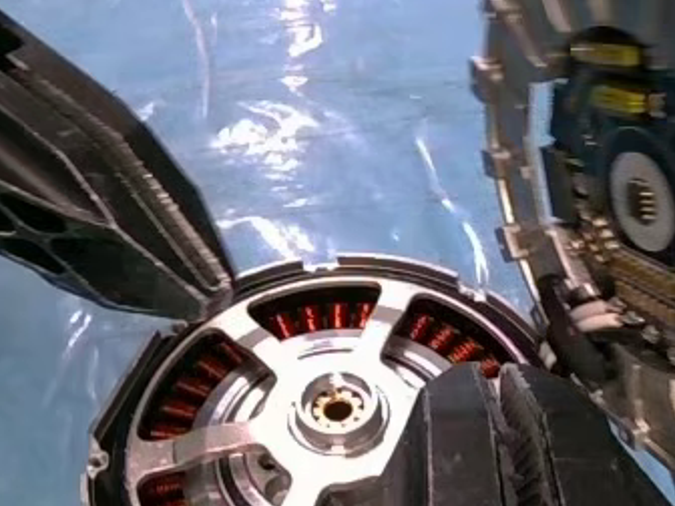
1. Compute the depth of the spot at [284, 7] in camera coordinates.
Maybe 330mm.
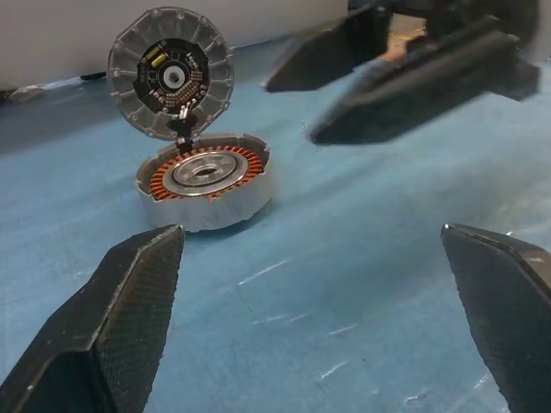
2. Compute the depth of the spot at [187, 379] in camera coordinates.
Maybe 161mm.
